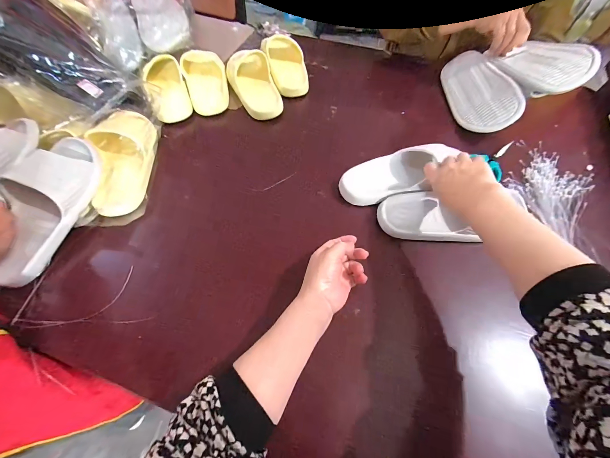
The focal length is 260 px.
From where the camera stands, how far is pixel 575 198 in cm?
49.5

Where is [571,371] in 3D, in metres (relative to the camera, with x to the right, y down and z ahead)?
(0.217, 0.116, 0.215)

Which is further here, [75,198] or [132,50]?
[132,50]

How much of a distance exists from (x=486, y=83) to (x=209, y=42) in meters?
1.251

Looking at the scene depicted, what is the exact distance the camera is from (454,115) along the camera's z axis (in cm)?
62.5

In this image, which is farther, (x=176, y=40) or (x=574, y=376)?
(x=176, y=40)

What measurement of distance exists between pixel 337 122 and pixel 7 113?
68.6 cm

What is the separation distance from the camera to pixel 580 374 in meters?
0.210

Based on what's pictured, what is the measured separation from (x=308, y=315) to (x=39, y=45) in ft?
2.243

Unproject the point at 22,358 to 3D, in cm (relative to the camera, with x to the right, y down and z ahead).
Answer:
(-37.5, 17.1, 35.1)

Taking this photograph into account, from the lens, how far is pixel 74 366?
393 millimetres

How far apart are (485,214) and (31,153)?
0.696 meters

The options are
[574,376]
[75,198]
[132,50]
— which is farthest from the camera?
[132,50]

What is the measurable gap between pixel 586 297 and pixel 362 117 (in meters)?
0.536

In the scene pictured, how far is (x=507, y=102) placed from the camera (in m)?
0.538

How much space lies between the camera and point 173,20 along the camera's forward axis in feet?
2.014

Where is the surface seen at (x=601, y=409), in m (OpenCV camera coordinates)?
(0.224, 0.136, 0.199)

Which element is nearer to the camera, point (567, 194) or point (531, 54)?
point (567, 194)

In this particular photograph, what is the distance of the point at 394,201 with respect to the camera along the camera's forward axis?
0.488 m

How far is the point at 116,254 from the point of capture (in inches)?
17.61

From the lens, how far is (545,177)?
51.5cm

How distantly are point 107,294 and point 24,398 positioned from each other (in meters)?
0.151

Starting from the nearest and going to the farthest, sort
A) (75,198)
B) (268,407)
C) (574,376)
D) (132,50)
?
(574,376) → (268,407) → (75,198) → (132,50)
